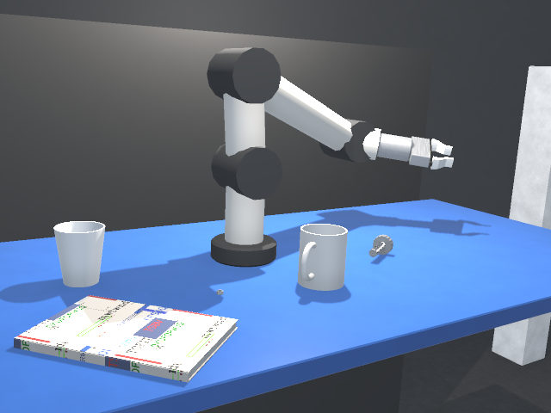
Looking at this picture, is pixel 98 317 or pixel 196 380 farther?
pixel 98 317

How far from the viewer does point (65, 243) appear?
912 millimetres

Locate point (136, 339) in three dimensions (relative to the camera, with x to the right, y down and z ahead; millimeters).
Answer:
(-171, 163, 737)

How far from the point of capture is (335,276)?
969 millimetres

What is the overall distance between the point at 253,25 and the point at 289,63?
6.153 feet

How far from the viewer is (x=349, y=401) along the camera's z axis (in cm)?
185.2

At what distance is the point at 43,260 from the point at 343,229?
1.736ft

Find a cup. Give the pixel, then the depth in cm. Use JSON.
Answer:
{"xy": [80, 251], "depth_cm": 91.6}

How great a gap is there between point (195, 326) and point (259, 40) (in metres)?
0.858

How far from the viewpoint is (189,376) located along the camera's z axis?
0.672m

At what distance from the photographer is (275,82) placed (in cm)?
102.6

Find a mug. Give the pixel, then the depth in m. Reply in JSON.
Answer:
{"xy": [322, 256], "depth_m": 0.957}

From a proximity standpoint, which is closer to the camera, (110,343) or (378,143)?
(110,343)

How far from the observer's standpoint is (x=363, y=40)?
3.380 meters

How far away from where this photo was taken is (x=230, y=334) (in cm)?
78.9

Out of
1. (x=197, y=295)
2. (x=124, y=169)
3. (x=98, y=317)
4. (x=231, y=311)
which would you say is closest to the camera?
(x=98, y=317)

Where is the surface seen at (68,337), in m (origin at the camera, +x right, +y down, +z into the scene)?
(-0.253, 0.161, 0.733)

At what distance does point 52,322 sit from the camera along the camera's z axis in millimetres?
775

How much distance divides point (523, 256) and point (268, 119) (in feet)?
2.202
